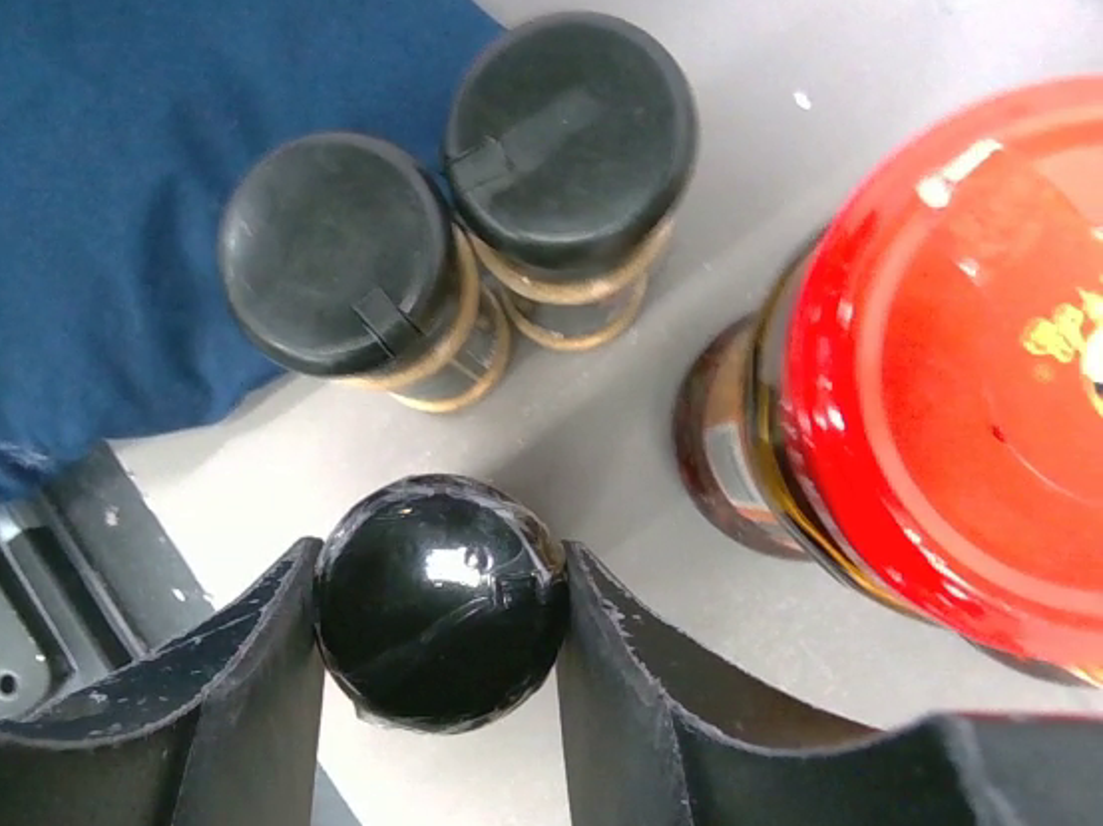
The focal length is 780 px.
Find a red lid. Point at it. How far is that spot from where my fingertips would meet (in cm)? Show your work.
Where the fingertips would meet: pixel (446, 558), depth: about 14.9 cm
Red lid: pixel (940, 395), depth: about 8.5 cm
Forward = object depth - fingertip depth = 8.5 - 14.9 = -6.4 cm
Right of the fingertips: about 5.6 cm
Down from the fingertips: about -2.6 cm
Straight-line distance = sqrt(forward^2 + right^2 + down^2) = sqrt((-6.4)^2 + 5.6^2 + (-2.6)^2) = 8.9 cm
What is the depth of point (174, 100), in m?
0.197
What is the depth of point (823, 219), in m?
0.216
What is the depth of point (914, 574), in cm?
8.7
